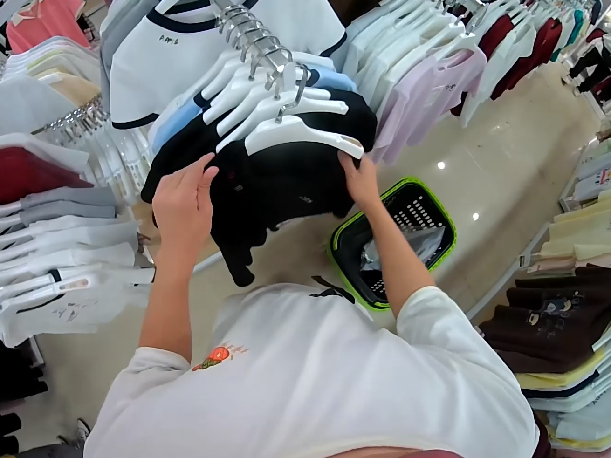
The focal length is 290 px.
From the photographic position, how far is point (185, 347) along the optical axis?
38.6cm

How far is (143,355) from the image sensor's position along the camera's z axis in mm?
334

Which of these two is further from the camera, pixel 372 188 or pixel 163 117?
pixel 372 188

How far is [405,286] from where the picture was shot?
1.466 feet

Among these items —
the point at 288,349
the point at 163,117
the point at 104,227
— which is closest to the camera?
the point at 288,349

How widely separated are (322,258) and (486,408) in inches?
48.72

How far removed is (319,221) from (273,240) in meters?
0.276

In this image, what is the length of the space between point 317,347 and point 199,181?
0.241m

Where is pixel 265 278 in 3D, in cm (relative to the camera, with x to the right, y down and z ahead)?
(-18.6, 23.6, 134.8)

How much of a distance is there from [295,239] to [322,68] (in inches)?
41.74

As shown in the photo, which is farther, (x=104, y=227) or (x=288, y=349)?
(x=104, y=227)

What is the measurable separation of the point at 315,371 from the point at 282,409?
0.057 meters

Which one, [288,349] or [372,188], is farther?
[372,188]

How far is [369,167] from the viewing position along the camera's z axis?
53.4cm

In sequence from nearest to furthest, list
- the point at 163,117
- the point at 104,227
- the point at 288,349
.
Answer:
1. the point at 288,349
2. the point at 163,117
3. the point at 104,227

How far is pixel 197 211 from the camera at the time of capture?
333 millimetres

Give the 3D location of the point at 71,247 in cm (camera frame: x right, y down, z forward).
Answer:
(-42.8, 4.2, 39.7)

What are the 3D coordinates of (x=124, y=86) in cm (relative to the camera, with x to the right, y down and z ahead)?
(-31.2, -24.5, 37.9)

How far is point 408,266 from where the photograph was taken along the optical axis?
45.5cm

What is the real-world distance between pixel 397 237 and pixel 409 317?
140 millimetres

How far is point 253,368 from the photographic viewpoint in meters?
0.256

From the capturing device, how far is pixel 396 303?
0.460m

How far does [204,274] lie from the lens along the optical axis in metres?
1.270
